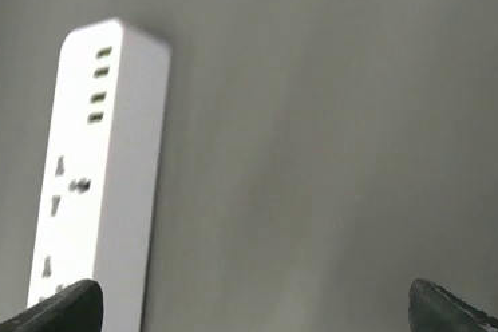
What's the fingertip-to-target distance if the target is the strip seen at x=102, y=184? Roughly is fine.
The fingertips are 11 centimetres from the strip seen at x=102, y=184.
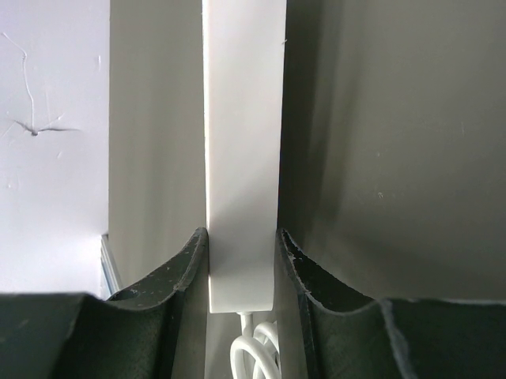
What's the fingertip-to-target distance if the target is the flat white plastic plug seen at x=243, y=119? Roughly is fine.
The fingertips are 6 centimetres from the flat white plastic plug seen at x=243, y=119.
